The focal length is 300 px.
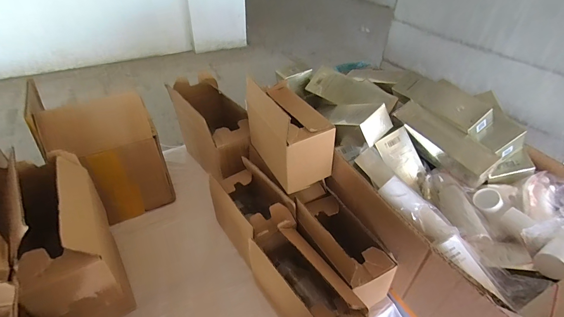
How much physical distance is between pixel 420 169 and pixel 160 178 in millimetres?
560

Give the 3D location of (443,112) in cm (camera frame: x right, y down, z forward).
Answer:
(30.7, -8.8, 56.3)

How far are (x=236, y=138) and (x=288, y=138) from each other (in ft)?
0.81

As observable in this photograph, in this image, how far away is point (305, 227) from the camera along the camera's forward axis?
0.53 m

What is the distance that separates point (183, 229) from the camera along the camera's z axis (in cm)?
67.5

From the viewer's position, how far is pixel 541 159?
0.56 metres

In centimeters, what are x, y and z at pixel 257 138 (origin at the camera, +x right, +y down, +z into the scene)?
(-5.0, -4.1, 59.8)

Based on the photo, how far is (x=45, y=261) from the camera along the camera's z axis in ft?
1.17

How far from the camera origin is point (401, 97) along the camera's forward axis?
2.057ft

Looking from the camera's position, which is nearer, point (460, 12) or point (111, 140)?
point (111, 140)

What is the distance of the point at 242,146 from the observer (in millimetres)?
675

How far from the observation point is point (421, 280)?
44.8cm

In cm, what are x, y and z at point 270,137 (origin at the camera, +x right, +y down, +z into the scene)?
(-2.1, -3.7, 52.5)

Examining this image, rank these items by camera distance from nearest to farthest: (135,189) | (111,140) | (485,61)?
(111,140), (135,189), (485,61)

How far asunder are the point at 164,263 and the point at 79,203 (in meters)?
0.27

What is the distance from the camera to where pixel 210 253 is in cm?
62.7

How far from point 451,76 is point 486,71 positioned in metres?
0.09

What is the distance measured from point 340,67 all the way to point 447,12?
0.75 metres

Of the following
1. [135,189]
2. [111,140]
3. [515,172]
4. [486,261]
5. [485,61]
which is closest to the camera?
[486,261]

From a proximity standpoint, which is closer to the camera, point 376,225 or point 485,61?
point 376,225

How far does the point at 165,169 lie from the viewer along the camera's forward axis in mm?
675

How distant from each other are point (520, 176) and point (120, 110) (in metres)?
0.76
